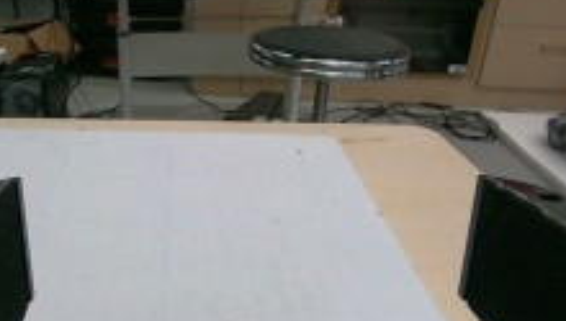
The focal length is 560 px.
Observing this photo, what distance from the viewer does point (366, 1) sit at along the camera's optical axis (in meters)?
2.666

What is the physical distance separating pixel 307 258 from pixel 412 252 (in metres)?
0.071

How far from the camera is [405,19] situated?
272.0 cm

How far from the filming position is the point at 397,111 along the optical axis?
106.26 inches

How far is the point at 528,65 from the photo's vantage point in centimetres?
275.8

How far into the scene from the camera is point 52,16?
297.6cm

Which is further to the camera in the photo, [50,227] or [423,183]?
[423,183]

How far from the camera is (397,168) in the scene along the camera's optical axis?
457mm

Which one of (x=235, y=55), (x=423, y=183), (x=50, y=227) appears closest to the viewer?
(x=50, y=227)

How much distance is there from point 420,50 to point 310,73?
1.839 metres

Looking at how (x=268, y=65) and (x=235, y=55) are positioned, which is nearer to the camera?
(x=268, y=65)

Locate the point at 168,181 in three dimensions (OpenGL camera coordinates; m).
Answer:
(-0.074, -0.013, -0.353)

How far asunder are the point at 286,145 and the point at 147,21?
244.0cm

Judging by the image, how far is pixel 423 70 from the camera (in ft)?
9.228

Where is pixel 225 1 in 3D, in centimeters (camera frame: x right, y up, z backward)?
(-26.6, 71.3, -253.0)

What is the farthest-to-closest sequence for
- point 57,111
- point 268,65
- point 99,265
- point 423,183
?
point 57,111 > point 268,65 > point 423,183 > point 99,265

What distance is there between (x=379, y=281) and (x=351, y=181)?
0.112 meters

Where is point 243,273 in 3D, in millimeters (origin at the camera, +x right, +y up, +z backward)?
(-20, -55, -268)

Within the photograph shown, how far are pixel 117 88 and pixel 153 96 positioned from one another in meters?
0.247

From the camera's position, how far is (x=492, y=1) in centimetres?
263.4

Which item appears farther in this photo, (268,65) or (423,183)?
(268,65)

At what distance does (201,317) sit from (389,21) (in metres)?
2.629

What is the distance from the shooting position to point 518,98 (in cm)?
281.6
